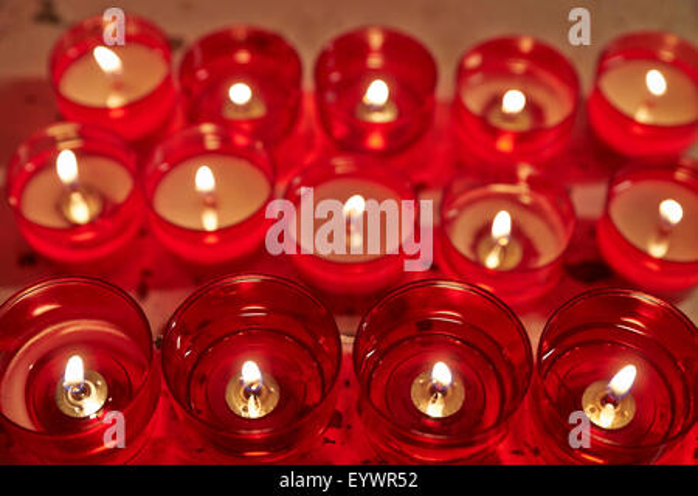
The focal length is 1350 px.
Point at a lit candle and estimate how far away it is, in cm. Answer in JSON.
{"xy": [75, 192], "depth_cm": 50.5}
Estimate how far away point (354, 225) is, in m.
0.497
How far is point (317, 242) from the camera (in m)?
0.492
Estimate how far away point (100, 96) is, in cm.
53.4
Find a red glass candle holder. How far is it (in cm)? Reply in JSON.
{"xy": [253, 366], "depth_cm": 46.1}
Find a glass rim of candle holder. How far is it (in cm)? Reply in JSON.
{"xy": [252, 321], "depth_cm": 48.1}
